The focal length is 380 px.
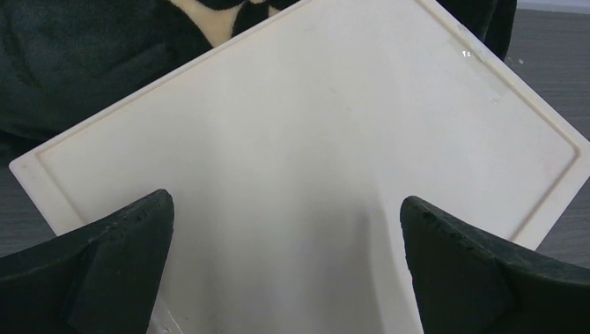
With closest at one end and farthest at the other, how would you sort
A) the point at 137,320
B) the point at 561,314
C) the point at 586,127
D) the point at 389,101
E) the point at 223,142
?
the point at 561,314
the point at 137,320
the point at 223,142
the point at 389,101
the point at 586,127

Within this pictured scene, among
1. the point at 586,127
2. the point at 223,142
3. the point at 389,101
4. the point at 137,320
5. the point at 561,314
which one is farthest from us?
the point at 586,127

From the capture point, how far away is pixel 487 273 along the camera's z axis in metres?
0.08

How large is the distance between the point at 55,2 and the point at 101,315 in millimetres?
240

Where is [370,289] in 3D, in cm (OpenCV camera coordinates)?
(3.1, 5.1, 16.1)

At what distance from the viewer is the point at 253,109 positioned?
183 mm

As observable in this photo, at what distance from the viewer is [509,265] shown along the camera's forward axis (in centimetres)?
7.8

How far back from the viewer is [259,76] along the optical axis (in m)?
0.19

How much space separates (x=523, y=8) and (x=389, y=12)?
542 mm

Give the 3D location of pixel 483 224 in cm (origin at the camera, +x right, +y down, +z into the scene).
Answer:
(8.9, 2.7, 18.0)

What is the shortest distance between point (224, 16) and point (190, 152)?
14.9 centimetres

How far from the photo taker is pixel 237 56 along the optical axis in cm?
19.4

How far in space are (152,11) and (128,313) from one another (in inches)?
8.79

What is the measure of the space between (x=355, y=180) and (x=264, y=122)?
51 mm

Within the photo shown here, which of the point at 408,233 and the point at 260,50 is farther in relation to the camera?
the point at 260,50

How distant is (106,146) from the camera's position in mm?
168

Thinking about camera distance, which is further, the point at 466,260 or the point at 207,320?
the point at 207,320

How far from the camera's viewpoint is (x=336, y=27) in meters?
0.21

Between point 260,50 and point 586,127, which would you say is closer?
point 260,50

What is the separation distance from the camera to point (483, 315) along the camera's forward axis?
86 mm

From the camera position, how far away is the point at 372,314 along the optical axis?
0.516ft

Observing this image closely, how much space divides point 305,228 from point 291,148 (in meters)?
0.04

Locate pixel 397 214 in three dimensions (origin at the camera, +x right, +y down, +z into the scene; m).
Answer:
(0.047, 0.022, 0.175)
